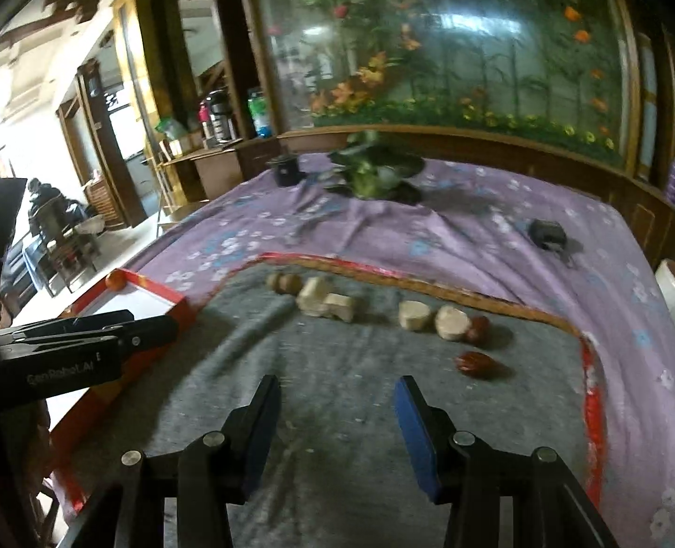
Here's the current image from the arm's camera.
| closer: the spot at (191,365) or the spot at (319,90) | The spot at (191,365) |
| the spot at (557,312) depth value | 225 millimeters |
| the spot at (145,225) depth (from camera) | 2987 millimeters |
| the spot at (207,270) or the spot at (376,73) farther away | The spot at (376,73) |
